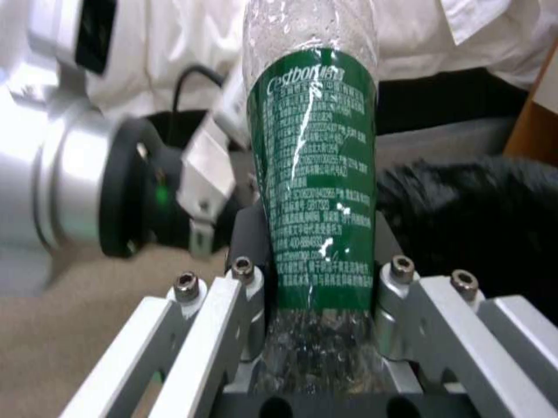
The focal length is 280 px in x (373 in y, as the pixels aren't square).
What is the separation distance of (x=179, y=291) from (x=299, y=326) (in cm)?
3.8

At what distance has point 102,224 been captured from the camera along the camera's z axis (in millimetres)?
159

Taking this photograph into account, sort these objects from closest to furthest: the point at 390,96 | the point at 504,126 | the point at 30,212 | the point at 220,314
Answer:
1. the point at 220,314
2. the point at 30,212
3. the point at 390,96
4. the point at 504,126

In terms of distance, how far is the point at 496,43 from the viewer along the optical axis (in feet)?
2.042

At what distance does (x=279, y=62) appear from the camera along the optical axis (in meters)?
0.106

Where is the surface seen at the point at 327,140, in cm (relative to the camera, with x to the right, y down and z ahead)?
(1.6, -1.7, 9.6)

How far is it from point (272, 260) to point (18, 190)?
141 millimetres

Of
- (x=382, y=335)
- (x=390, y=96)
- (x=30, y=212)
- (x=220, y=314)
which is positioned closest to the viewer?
(x=220, y=314)

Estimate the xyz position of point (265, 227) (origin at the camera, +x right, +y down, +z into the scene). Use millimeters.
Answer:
(-5, 5, 109)

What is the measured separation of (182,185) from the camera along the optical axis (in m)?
0.165

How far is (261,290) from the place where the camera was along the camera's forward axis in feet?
0.291

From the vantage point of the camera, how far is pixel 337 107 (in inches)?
3.84

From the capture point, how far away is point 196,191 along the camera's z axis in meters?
0.165

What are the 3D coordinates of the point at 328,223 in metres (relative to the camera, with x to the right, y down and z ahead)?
(0.016, 0.003, 0.092)

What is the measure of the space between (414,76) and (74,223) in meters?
0.698

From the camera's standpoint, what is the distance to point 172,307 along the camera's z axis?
78mm

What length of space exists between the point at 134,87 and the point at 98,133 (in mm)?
435

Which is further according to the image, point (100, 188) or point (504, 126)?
point (504, 126)

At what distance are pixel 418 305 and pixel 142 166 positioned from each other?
0.154 meters

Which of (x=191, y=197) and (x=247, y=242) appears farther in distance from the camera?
(x=191, y=197)

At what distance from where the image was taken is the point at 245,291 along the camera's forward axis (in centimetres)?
8.4

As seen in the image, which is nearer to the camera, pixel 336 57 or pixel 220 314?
pixel 220 314

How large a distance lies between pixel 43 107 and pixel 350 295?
17.1cm
